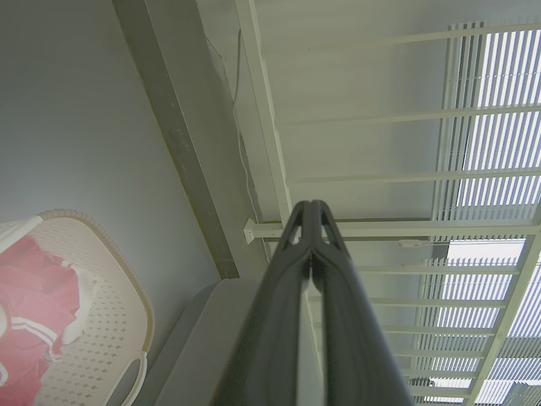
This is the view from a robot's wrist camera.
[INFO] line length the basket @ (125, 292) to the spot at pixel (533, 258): 1185 millimetres
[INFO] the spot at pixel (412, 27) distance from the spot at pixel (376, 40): 243 millimetres
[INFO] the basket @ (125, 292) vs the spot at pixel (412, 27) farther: The spot at pixel (412, 27)
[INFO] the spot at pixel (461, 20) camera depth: 685 millimetres
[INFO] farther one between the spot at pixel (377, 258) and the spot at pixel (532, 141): The spot at pixel (377, 258)
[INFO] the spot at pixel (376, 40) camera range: 614 millimetres
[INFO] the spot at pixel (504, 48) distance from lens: 646 millimetres
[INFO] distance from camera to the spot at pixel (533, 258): 820 millimetres
